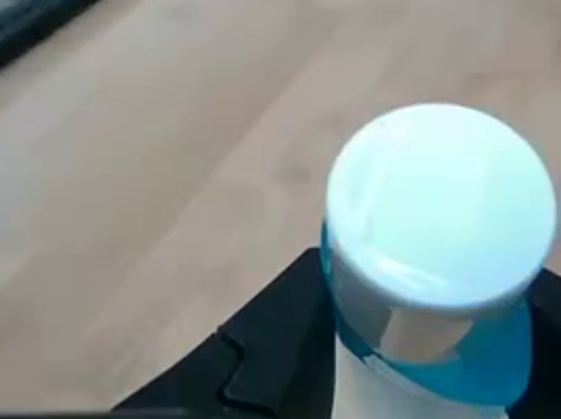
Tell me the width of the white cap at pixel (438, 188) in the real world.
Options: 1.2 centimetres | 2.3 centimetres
2.3 centimetres
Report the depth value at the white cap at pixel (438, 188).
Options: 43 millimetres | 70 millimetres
70 millimetres
